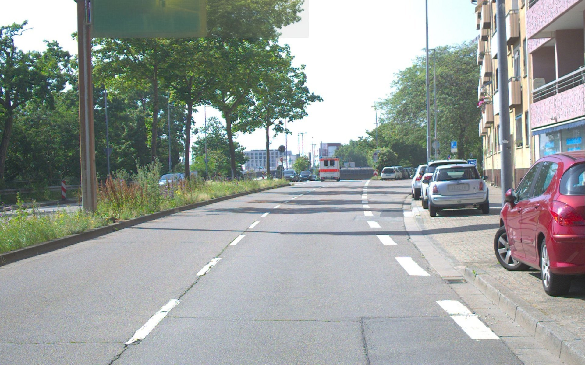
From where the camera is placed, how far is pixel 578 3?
28.0m

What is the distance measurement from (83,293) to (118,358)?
4561 mm

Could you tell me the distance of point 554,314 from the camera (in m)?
9.99

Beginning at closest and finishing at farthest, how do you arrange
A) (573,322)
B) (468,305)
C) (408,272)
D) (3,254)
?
1. (573,322)
2. (468,305)
3. (408,272)
4. (3,254)

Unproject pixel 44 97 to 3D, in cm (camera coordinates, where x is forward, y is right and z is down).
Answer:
(6320, -1492, -488)

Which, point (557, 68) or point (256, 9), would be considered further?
point (557, 68)

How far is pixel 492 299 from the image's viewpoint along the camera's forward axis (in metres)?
12.2

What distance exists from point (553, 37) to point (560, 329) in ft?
87.8

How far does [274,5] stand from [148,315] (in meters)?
17.2

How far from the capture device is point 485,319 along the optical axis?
10555 mm

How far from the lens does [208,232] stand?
82.0 ft

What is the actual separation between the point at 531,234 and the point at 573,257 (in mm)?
1780

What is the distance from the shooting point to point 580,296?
11100 millimetres

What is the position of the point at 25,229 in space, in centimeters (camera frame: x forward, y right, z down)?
(1917, -487, 93)

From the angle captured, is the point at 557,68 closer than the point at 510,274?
No

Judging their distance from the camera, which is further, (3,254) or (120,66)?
(120,66)

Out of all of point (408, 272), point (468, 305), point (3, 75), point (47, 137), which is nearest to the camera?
point (468, 305)

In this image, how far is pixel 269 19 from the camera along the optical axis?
27122 millimetres

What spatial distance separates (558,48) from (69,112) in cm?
4185

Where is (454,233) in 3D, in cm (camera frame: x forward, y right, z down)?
(2363, 371, 123)

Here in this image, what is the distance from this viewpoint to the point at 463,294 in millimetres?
12666

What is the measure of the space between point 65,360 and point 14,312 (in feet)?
9.49

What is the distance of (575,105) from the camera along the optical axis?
1287 inches
